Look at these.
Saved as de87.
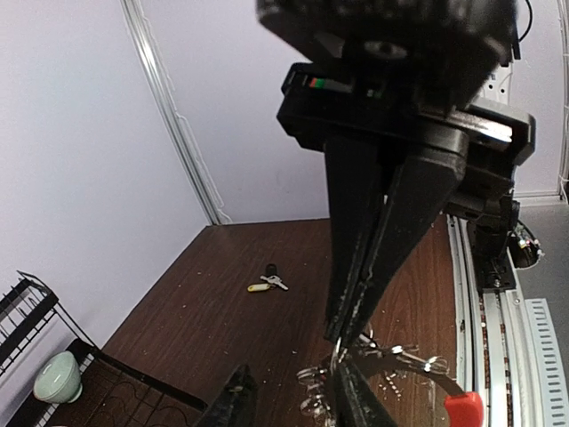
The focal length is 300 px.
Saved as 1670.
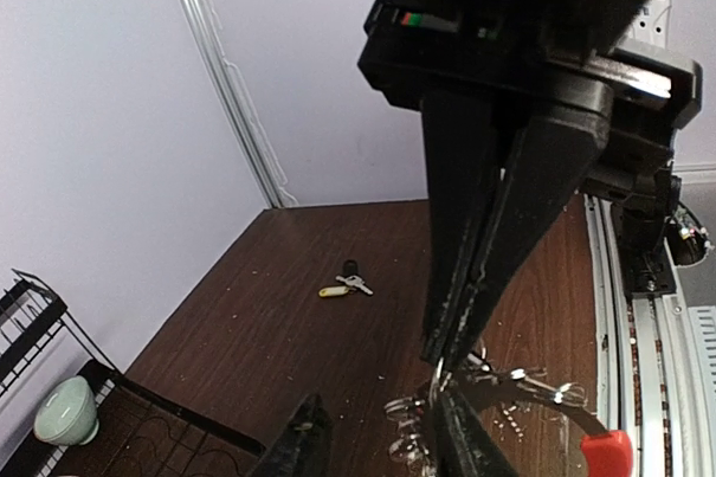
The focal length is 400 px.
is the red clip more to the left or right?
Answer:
Right.
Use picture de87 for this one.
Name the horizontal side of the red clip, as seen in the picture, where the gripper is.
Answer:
Left.
